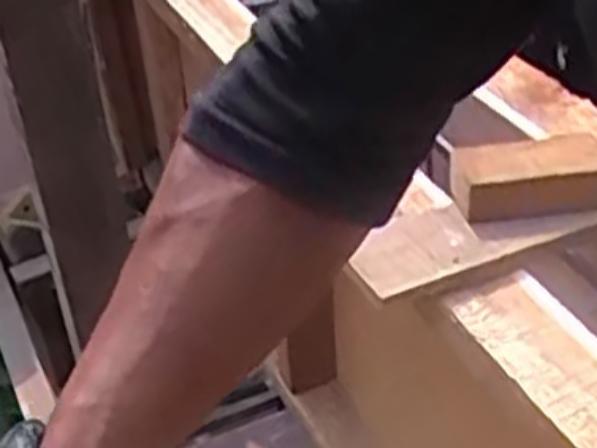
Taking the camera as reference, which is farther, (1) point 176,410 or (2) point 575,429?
(2) point 575,429

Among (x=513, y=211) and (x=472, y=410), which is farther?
(x=472, y=410)

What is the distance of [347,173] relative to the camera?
40.5 centimetres

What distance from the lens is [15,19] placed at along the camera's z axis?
73.3 cm

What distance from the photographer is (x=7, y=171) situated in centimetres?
144.2

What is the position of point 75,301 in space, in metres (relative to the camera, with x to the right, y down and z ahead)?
(-0.204, 0.070, 0.909)

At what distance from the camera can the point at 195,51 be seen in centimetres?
109.7

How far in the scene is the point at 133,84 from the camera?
140.6cm

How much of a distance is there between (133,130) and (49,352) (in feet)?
1.120

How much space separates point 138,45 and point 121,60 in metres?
0.033

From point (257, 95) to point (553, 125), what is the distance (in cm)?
50.2

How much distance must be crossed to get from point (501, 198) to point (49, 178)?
359 mm

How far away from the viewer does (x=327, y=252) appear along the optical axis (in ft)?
1.370

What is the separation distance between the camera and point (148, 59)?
1361 mm

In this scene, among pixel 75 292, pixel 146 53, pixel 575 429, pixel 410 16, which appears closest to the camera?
pixel 410 16

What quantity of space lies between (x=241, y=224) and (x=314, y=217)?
34 millimetres

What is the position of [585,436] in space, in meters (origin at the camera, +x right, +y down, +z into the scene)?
(0.164, 0.122, 0.585)

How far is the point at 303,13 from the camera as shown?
1.276ft

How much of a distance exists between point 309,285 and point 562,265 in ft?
1.129

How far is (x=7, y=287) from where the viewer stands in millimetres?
1313

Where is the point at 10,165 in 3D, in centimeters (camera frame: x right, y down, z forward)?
(-41.6, -8.5, 144.5)

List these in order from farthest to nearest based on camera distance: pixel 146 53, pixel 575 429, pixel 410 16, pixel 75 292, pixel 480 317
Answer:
pixel 146 53, pixel 75 292, pixel 480 317, pixel 575 429, pixel 410 16

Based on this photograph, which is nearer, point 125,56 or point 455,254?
point 455,254
